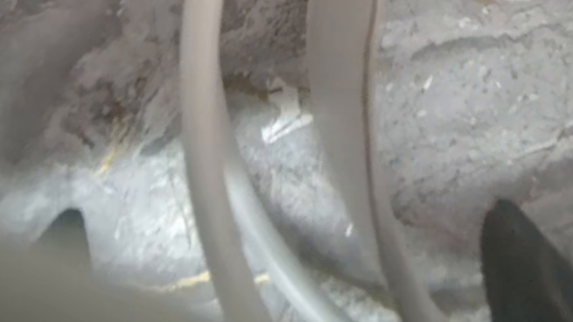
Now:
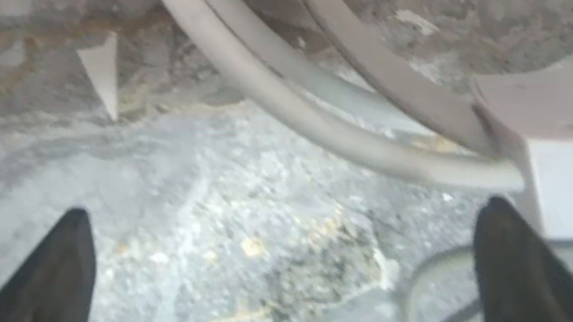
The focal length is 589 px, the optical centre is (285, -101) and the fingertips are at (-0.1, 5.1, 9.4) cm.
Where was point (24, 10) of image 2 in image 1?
[138, 258]
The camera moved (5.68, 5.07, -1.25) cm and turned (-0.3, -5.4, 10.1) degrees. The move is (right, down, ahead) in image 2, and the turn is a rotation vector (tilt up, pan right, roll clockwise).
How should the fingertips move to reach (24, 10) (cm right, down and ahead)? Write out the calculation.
In image 1: (138, 258)
Lens distortion: small
Without the rotation = (138, 258) rotated by (0.3, 5.4, -10.1) degrees = (259, 264)
Disparity in y = 264 − 10 = 254 px
Pixels from centre = 264 − (-101) = 365 px
Depth = (focal length × move down − pixels from centre × move ahead) / disparity = (589 × 5.07 − 365 × (-1.25)) / 254 = (2986.23 − (-456.25)) / 254 = 3442.48 / 254 = 13.6 cm
Right of the camera ≈ -6.0 cm
Down from the camera ≈ 2.4 cm
Offset = (right, down, depth) − fingertips = (-6.0, 2.4, 13.6) − (-0.1, 5.1, 9.4) = (-5.9, -2.7, 4.2) cm
Between the fingers? no
